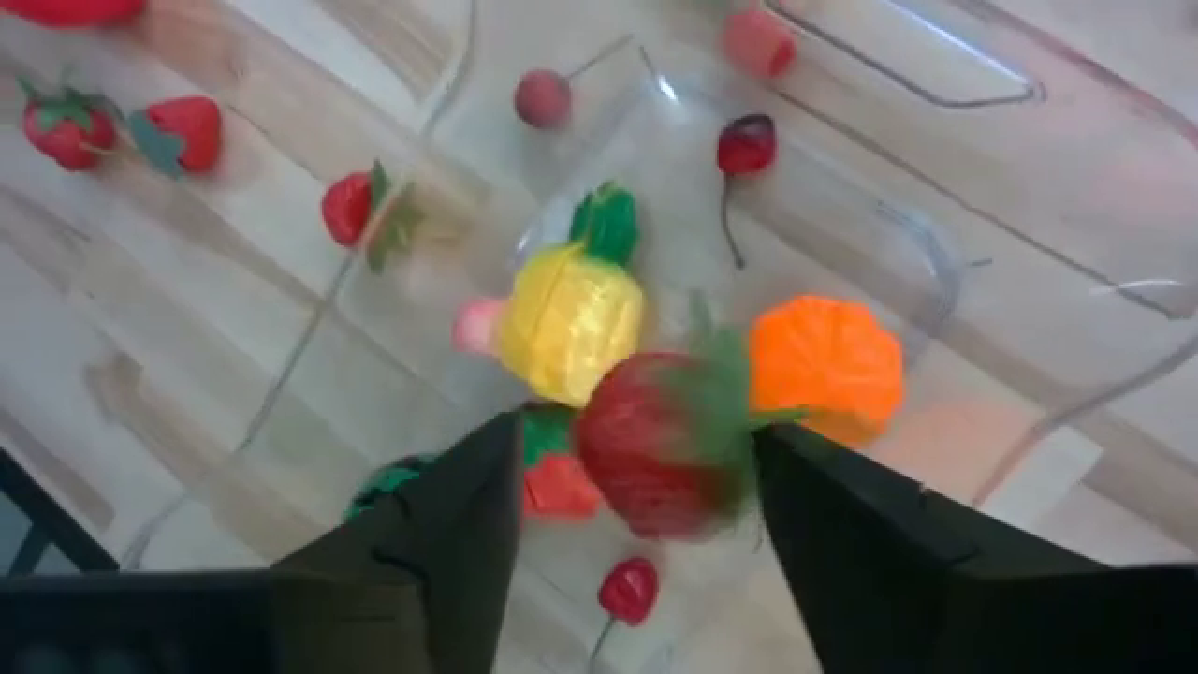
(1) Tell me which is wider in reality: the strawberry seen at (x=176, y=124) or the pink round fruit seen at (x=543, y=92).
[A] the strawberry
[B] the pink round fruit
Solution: [A]
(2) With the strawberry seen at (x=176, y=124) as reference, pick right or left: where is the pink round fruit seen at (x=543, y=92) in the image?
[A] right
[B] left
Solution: [A]
